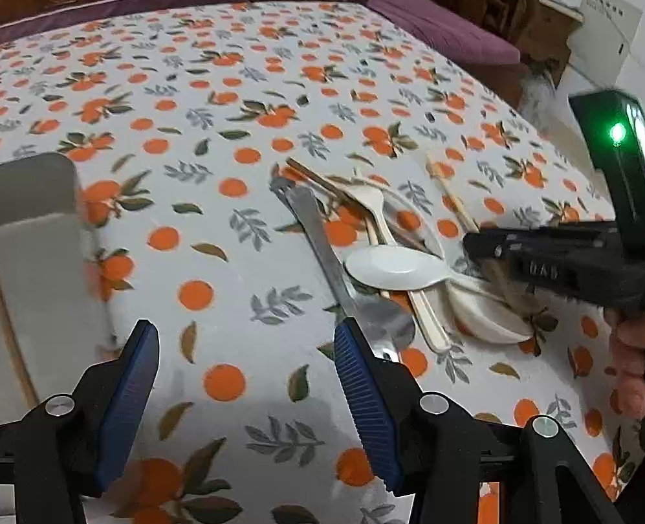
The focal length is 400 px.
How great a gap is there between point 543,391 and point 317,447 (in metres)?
0.155

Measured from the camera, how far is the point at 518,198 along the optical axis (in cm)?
34.8

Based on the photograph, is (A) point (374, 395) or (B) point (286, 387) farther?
(B) point (286, 387)

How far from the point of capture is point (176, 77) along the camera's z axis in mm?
376

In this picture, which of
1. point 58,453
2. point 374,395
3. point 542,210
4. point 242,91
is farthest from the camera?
point 242,91

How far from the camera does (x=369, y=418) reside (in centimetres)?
9.5

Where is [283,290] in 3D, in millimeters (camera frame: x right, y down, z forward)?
(-23, 17, 238)

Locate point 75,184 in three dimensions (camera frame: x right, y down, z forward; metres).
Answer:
(-0.151, -0.047, 0.208)

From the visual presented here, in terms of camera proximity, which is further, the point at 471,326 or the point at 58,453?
the point at 471,326

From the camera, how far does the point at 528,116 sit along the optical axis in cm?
151.8

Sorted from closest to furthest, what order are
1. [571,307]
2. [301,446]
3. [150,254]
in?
[301,446] < [150,254] < [571,307]

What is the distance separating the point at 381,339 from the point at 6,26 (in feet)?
4.028

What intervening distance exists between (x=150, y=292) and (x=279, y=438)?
0.113 m

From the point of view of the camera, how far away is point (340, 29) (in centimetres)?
55.1

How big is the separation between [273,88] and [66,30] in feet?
1.270

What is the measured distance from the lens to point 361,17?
61.6 cm

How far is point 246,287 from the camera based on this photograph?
0.234m

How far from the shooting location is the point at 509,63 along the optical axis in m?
1.017

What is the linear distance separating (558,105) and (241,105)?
177.4 centimetres

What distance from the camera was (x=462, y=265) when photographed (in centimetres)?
28.1

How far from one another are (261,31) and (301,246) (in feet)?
1.305

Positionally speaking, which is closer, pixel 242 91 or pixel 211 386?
pixel 211 386

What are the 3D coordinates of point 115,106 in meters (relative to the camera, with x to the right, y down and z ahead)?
(-0.198, -0.151, 0.327)
